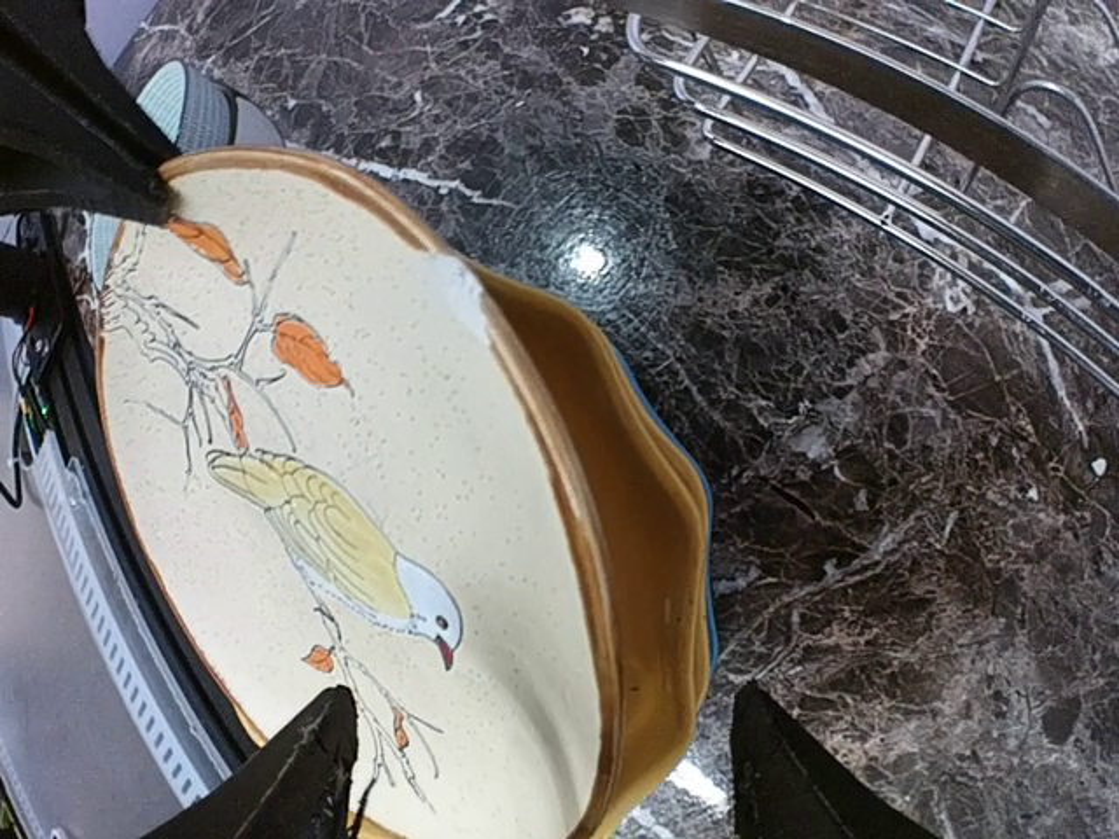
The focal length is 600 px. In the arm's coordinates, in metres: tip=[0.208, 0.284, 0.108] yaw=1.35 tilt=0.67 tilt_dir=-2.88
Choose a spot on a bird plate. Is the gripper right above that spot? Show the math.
Bird plate: at (352, 479)
Spot straight below the gripper: (560, 711)
Offset right in the image ≈ -0.048 m
Offset up in the image ≈ 0.044 m
Image right, in the arm's axes = (cos(yaw), sin(yaw)) = (cos(1.35), sin(1.35)) = (0.219, 0.976)
Image up, in the arm's axes = (-sin(yaw), cos(yaw)) = (-0.976, 0.219)
Move = offset right × image right + offset up × image up = -0.048 × (0.219, 0.976) + 0.044 × (-0.976, 0.219) = (-0.053, -0.037) m
Target = tip + move = (0.208, 0.284) + (-0.053, -0.037) = (0.155, 0.247) m
Length of the move = √((-0.053)² + (-0.037)²) = 0.065 m
Lined up (within 0.02 m)? 0.065 ≥ 0.02, so no
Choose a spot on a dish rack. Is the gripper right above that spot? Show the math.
Dish rack: at (997, 77)
Spot straight below the gripper: (560, 711)
Offset right in the image ≈ 0.149 m
Offset up in the image ≈ 0.187 m
Image right, in the arm's axes = (cos(yaw), sin(yaw)) = (cos(1.35), sin(1.35)) = (0.219, 0.976)
Image up, in the arm's axes = (-sin(yaw), cos(yaw)) = (-0.976, 0.219)
Move = offset right × image right + offset up × image up = 0.149 × (0.219, 0.976) + 0.187 × (-0.976, 0.219) = (-0.150, 0.186) m
Target = tip + move = (0.208, 0.284) + (-0.150, 0.186) = (0.058, 0.470) m
Length of the move = √((-0.150)² + 0.186²) = 0.239 m
Lined up (within 0.02 m)? 0.239 ≥ 0.02, so no
